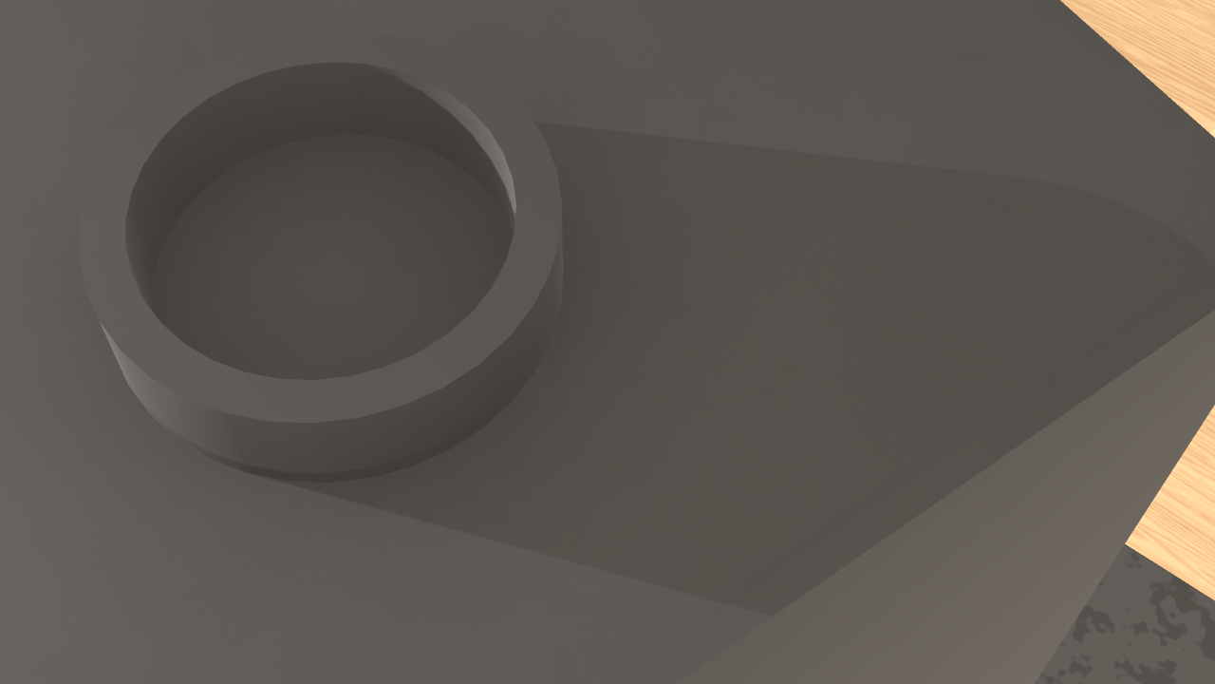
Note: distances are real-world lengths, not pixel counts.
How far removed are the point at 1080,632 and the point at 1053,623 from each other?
146mm

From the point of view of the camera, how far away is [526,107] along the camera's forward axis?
0.380 metres

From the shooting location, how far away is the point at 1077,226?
1.198 feet

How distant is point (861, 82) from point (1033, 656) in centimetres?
24.5

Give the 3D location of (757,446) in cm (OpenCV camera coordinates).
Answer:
(2.9, 2.1, 33.7)

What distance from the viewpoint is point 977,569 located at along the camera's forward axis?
39.9cm

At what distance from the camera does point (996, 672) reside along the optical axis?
528 millimetres

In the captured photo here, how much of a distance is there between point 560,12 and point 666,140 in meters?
0.044

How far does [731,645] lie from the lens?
31.5 centimetres

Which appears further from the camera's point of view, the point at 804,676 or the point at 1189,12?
the point at 1189,12

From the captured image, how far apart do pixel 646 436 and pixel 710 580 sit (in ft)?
0.107

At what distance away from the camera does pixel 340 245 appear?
14.19 inches

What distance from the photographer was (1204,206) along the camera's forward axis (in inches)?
14.51

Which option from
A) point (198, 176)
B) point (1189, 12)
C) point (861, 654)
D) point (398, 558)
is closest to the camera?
point (398, 558)

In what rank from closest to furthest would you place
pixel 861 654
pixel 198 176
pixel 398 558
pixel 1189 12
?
pixel 398 558 → pixel 198 176 → pixel 861 654 → pixel 1189 12

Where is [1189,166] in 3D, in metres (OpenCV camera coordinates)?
(0.127, -0.038, 0.374)

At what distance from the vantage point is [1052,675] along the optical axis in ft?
2.146

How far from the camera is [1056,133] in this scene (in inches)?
14.89

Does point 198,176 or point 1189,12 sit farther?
point 1189,12

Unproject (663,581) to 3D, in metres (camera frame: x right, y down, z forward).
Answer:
(0.010, 0.045, 0.322)

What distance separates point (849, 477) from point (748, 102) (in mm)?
94

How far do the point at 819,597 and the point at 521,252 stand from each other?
0.088m
